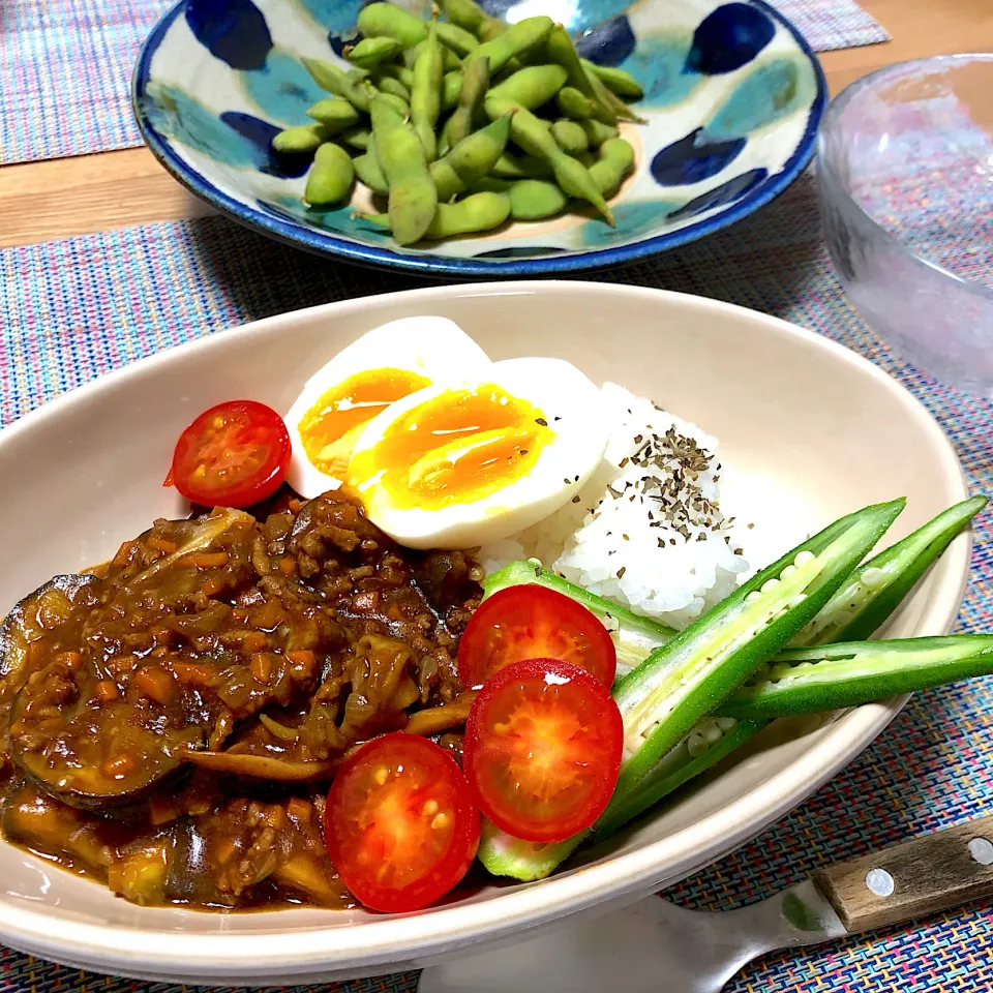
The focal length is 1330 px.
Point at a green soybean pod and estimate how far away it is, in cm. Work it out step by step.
Position in the image: (403, 174)
Edge pixels: (381, 96), (419, 240)
Apparent size = √((419 - 381)² + (240 - 96)²) = 149 px
True size ≈ 3.9 cm
Depth = focal length · true size / apparent size = 1330 · 3.9 / 149 = 34.8 cm
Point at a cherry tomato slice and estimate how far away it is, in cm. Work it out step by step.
Position in the image: (543, 750)
Edge pixels: (539, 839), (547, 659)
Apparent size = √((547 - 539)² + (839 - 659)²) = 180 px
True size ≈ 3.0 cm
Depth = focal length · true size / apparent size = 1330 · 3.0 / 180 = 22.2 cm
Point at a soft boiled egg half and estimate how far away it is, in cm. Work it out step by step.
Position in the image: (479, 454)
Edge pixels: (363, 500), (601, 407)
Apparent size = √((601 - 363)² + (500 - 407)²) = 256 px
True size ≈ 5.3 cm
Depth = focal length · true size / apparent size = 1330 · 5.3 / 256 = 27.5 cm
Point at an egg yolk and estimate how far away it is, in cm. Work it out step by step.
Position in the image: (454, 448)
Edge pixels: (351, 481), (547, 421)
Apparent size = √((547 - 351)² + (481 - 421)²) = 205 px
True size ≈ 4.3 cm
Depth = focal length · true size / apparent size = 1330 · 4.3 / 205 = 27.9 cm
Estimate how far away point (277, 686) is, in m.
0.233
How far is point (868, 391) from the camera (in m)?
0.277
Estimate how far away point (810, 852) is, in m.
0.251
